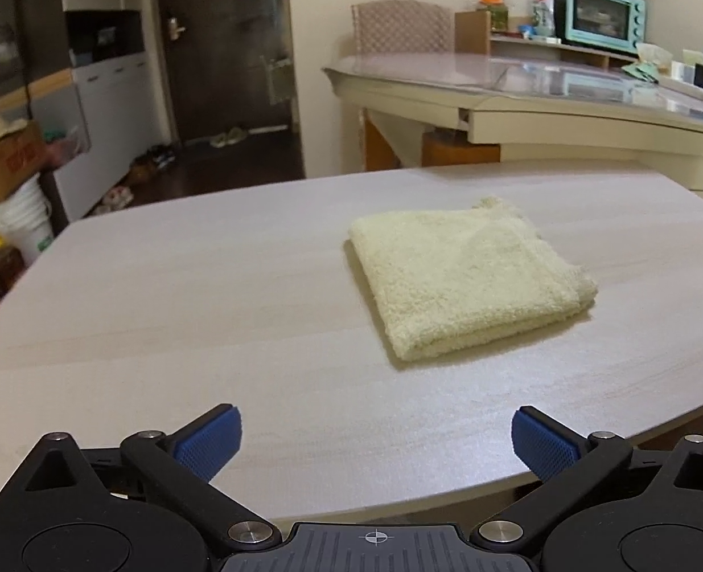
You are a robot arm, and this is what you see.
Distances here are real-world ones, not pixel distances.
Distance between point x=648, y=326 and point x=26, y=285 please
0.521 metres.
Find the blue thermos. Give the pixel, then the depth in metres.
No blue thermos in view.
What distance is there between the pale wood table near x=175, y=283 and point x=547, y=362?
0.260 metres.
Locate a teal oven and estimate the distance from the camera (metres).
x=605, y=15, 1.343 metres
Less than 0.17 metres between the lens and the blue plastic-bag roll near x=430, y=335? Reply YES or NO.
Blue plastic-bag roll not visible.
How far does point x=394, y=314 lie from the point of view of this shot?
0.230 metres.
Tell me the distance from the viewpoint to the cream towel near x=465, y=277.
0.248 metres.
